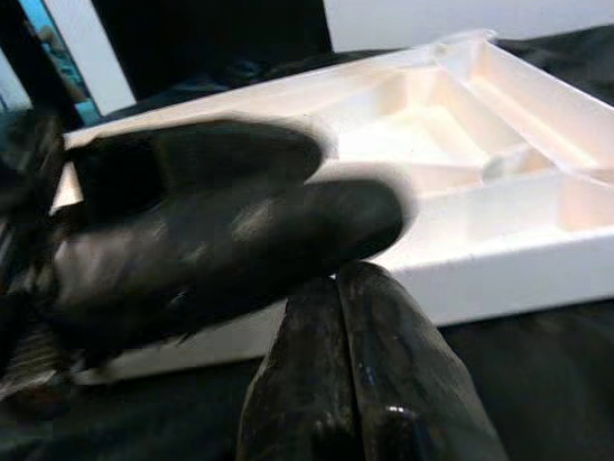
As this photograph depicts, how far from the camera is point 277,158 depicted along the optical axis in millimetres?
129

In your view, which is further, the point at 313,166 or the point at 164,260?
the point at 313,166

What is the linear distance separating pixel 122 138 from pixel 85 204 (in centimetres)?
2.0

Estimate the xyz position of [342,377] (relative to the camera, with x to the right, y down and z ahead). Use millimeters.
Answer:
(5, 20, 62)

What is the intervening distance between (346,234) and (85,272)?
0.048 metres

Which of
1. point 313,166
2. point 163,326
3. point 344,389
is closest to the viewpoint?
point 344,389

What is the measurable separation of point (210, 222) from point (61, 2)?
1015 millimetres

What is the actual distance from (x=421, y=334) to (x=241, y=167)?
7.8cm

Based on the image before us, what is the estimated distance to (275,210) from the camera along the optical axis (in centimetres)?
8.1

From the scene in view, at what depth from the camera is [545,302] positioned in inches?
5.93

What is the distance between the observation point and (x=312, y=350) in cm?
6.6

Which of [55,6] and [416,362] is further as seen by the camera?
[55,6]

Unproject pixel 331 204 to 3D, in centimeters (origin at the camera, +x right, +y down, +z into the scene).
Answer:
(0.5, -0.5, 8.5)

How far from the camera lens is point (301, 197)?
0.085 metres

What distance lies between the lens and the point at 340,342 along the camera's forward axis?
0.068 meters

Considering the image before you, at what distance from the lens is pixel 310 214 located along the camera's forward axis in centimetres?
8.3

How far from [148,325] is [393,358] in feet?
0.150

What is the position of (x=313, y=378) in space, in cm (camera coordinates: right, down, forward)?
(0.1, 2.0, 6.1)

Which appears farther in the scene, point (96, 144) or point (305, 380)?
point (96, 144)

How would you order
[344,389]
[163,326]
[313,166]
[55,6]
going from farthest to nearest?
[55,6]
[313,166]
[163,326]
[344,389]

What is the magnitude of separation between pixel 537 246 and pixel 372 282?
0.080 meters

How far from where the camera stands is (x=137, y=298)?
0.079 metres

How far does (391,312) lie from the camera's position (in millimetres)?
72
